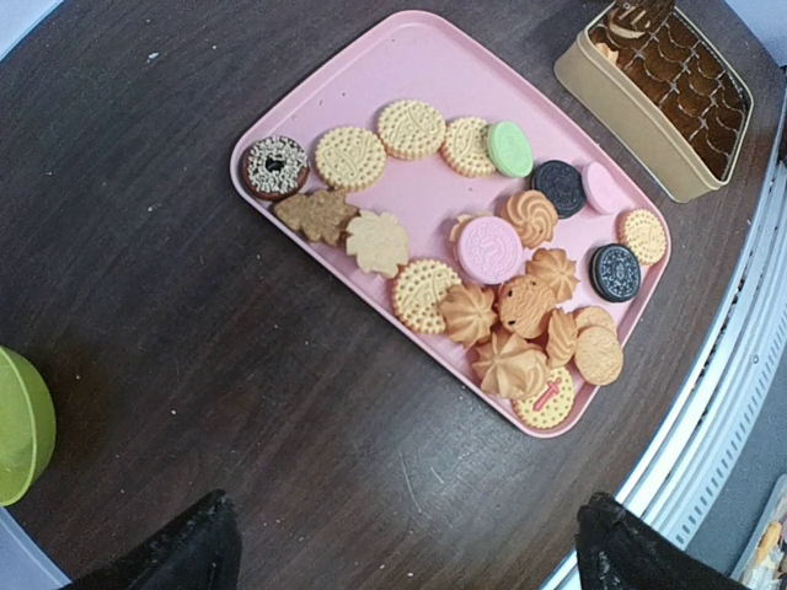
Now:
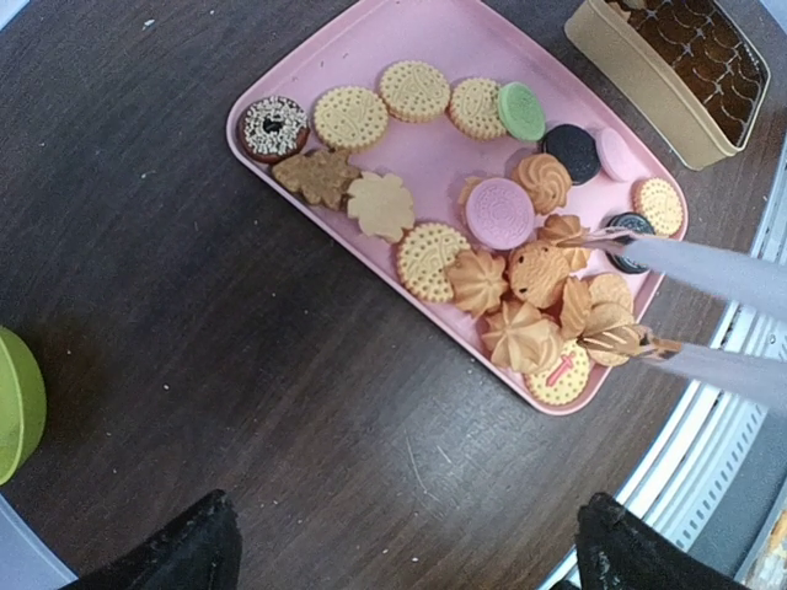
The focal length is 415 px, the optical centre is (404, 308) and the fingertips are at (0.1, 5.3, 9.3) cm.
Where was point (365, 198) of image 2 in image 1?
[363, 235]
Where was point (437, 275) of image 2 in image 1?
[429, 309]
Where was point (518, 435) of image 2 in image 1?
[507, 457]
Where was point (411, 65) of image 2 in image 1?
[407, 104]
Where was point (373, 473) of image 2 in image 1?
[370, 493]
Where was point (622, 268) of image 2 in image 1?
[607, 297]
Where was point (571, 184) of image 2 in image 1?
[557, 220]
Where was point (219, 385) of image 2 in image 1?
[224, 411]
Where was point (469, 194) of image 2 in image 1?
[460, 232]
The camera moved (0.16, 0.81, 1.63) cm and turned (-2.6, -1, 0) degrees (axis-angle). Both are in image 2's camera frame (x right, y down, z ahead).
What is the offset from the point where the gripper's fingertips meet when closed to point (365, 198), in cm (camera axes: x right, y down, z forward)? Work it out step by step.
Match in image 1: (363, 235)
Lens distortion: too large to triangulate
Estimated depth: about 23.3 cm
Right of the camera = (x - centre x) * depth / focal length = (365 - 404) * 23.3 / 415 = -2.2 cm
Down from the camera = (y - centre y) * depth / focal length = (198 - 308) * 23.3 / 415 = -6.2 cm
From the fingertips = (right, down, depth) - fingertips = (-2.2, -6.2, 23.3) - (0.1, 5.3, 9.3) = (-2.3, -11.5, 14.0) cm
Between the fingers? no
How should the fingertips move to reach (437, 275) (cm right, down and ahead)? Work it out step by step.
Match in image 1: (429, 309)
Lens distortion: small
With the camera's turn undone = (429, 309) rotated by (2.6, 1, 0) degrees = (436, 290)
Parallax in y = 290 - 275 = 15 px
Pixels from centre = 290 - 308 = -18 px
Depth = (focal length * move down - pixels from centre * move ahead) / parallax = (415 * 0.81 - (-18) * 1.63) / 15 = (336.15 - (-29.34)) / 15 = 365.49 / 15 = 24.4 cm
Right of the camera = (x - centre x) * depth / focal length = (437 - 404) * 24.4 / 415 = 1.9 cm
Down from the camera = (y - centre y) * depth / focal length = (275 - 308) * 24.4 / 415 = -1.9 cm
From the fingertips = (right, down, depth) - fingertips = (1.9, -1.9, 24.4) - (0.1, 5.3, 9.3) = (1.8, -7.2, 15.1) cm
Between the fingers? no
